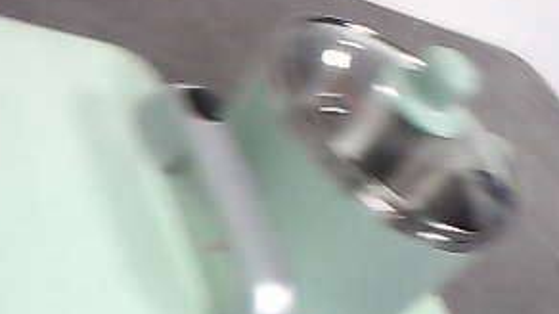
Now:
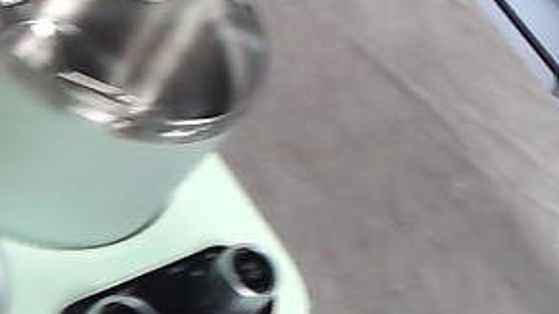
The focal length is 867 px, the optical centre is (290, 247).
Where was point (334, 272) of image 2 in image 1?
out of view
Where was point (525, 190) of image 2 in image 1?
out of view
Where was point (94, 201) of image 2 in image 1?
[350, 291]
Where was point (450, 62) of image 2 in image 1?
out of view
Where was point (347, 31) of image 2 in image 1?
[554, 252]
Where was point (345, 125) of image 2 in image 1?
out of view
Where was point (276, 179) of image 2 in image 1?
out of view
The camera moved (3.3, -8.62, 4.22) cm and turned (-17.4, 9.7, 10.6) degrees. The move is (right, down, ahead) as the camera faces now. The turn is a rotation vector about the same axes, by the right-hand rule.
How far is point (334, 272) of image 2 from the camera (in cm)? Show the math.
In image 1: out of view, so can't triangulate
Depth by eye ≈ 58.1 cm
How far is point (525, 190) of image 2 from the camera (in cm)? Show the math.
In image 1: out of view, so can't triangulate
Depth by eye ≈ 79.3 cm
